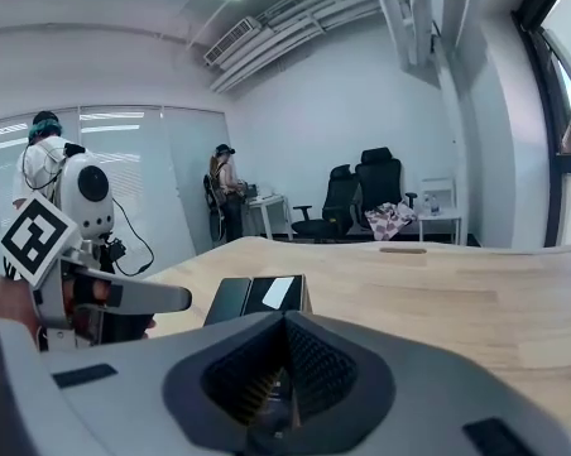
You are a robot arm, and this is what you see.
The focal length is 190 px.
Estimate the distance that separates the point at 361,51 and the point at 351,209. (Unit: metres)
1.989 m
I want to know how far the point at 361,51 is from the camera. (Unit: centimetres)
172.0 cm
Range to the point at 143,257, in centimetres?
212.9 cm
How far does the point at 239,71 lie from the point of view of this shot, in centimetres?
233.4 cm
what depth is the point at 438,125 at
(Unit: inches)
61.4 in
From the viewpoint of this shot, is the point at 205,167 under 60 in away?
no
